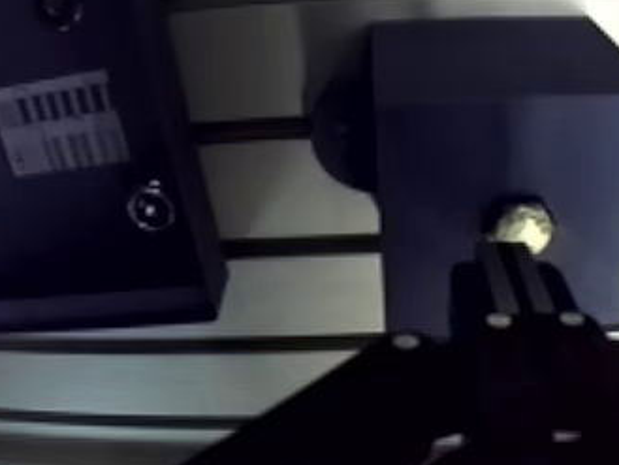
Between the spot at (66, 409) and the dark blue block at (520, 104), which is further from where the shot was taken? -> the spot at (66, 409)
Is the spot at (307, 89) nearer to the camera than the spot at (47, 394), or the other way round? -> The nearer one is the spot at (307, 89).
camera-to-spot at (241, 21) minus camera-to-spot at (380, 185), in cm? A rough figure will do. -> The spot at (241, 21) is 5 centimetres farther back.
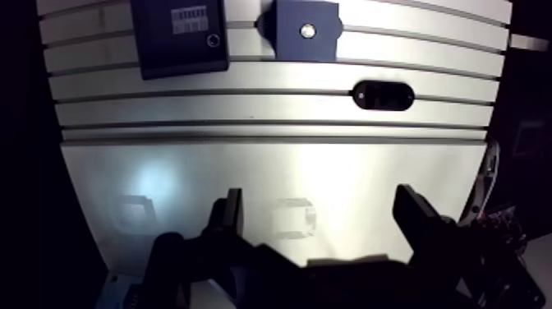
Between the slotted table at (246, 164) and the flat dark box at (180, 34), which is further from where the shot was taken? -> the slotted table
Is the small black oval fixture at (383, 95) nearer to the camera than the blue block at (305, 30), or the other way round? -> The nearer one is the blue block.
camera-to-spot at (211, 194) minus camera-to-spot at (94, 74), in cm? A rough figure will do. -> The spot at (211, 194) is 10 centimetres farther back.
